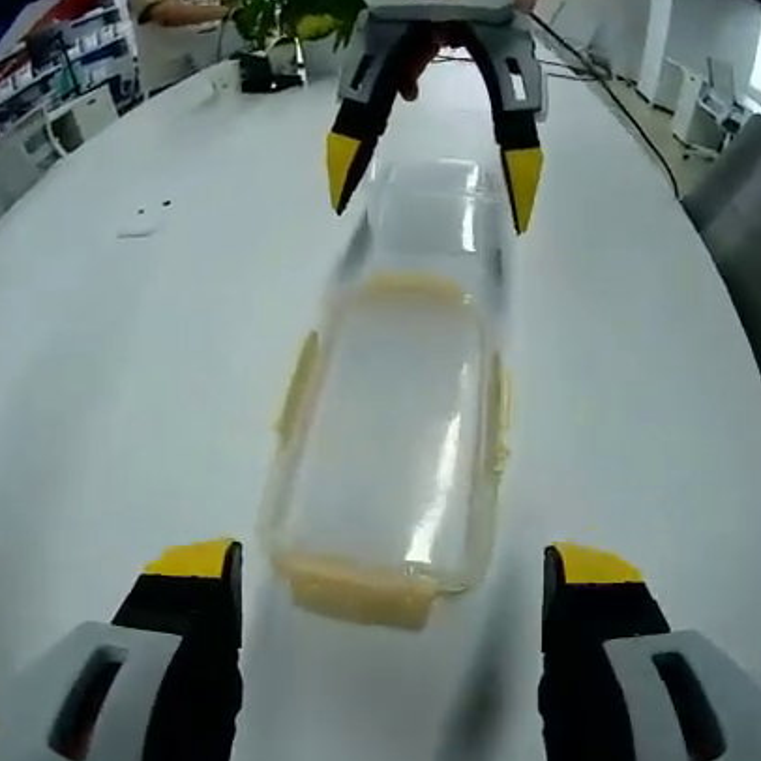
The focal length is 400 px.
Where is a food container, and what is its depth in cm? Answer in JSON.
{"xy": [377, 523], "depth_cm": 17.9}
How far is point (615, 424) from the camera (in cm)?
20.4
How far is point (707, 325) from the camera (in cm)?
24.7
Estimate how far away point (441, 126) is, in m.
0.444
